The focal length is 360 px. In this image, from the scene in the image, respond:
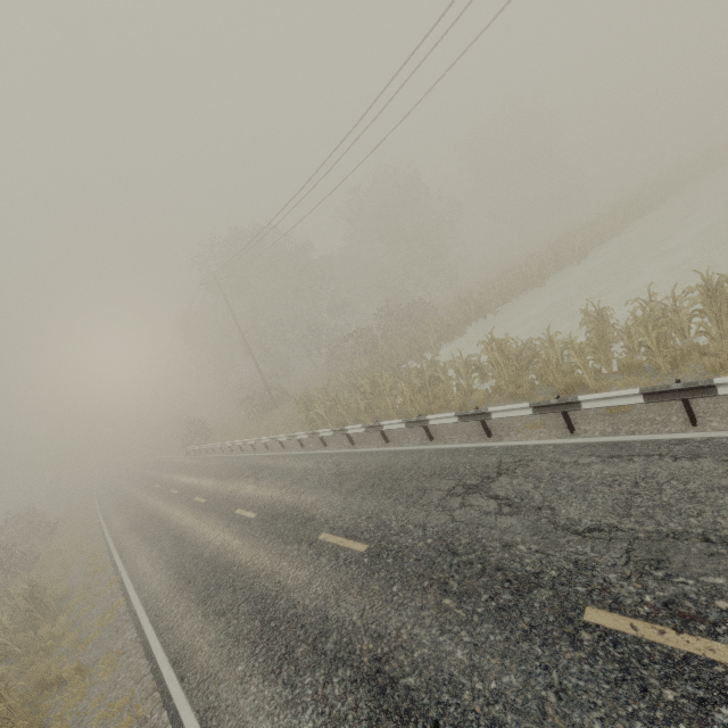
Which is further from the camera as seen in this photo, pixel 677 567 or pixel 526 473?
pixel 526 473

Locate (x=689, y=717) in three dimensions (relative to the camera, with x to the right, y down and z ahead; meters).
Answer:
(2.73, 2.96, 3.05)

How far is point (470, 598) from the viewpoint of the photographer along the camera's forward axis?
5.10 metres

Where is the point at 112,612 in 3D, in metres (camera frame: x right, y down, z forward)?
(-7.70, 7.60, 11.12)

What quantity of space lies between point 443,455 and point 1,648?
16877mm

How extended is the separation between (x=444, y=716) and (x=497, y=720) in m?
0.60

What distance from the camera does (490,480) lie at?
24.2 feet

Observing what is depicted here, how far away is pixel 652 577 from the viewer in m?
4.18

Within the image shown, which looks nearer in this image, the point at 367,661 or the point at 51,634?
the point at 367,661

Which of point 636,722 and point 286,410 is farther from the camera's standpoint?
point 286,410

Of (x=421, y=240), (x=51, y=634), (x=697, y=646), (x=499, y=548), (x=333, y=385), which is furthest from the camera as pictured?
(x=421, y=240)

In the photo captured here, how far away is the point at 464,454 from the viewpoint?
8.90m

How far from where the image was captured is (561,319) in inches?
701

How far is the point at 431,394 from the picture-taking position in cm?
1434

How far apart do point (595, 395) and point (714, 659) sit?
4.35 meters

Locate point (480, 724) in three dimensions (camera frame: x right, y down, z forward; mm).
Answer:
(1202, 3713, 3754)

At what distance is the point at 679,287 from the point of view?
14.1 metres

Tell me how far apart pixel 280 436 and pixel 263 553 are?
8448mm

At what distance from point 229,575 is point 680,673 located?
8.98 meters

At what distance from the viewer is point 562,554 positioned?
501 cm

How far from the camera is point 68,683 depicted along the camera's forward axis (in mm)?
8930

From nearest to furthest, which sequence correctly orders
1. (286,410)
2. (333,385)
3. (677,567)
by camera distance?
1. (677,567)
2. (333,385)
3. (286,410)

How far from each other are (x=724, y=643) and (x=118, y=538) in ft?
74.3
